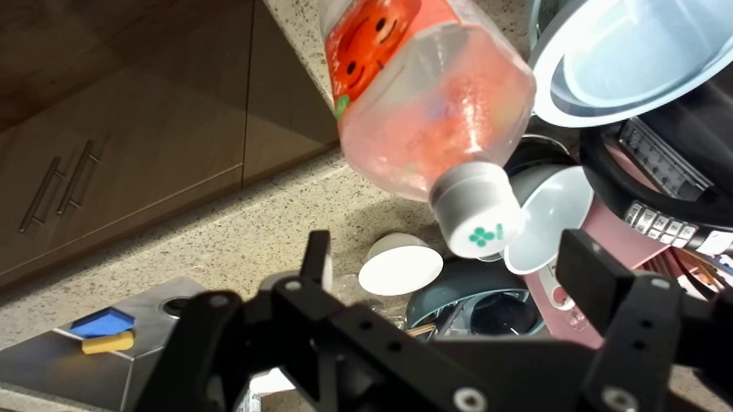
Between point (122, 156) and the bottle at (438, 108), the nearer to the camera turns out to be the bottle at (438, 108).
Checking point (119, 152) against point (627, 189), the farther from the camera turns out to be point (119, 152).
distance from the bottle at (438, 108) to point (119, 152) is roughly 84.9 cm
